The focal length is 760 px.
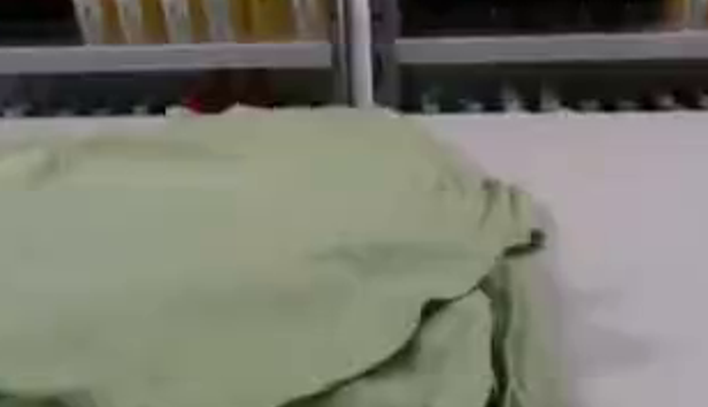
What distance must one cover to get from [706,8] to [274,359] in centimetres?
117.4

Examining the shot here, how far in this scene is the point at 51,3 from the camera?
1.38 m

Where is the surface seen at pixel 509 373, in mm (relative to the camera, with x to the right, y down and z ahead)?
(56, 61, 265)

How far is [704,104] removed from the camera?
1.35 metres

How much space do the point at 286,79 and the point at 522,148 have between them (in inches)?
42.23

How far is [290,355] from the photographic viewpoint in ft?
0.92

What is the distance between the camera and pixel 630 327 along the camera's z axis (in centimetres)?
29.0

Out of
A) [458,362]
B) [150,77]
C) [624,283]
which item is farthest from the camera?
[150,77]

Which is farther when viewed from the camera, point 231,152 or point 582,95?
point 582,95

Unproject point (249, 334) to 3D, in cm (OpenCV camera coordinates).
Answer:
(-4.0, 5.1, 29.8)

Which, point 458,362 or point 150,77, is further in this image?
point 150,77

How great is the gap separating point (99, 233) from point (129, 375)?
0.493 feet

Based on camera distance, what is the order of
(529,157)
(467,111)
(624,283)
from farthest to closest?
(467,111), (529,157), (624,283)

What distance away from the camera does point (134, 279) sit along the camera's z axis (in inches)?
13.65

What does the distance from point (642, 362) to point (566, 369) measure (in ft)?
0.10

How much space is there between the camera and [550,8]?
127.2cm

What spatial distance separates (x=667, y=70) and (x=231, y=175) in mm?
1228

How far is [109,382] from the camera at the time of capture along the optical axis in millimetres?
268

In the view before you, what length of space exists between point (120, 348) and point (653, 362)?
0.656ft

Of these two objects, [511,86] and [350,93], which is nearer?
[350,93]

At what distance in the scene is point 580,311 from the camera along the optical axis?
305mm

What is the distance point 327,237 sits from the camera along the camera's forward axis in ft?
1.24

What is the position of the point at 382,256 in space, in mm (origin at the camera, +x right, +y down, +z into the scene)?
(14, 24, 343)
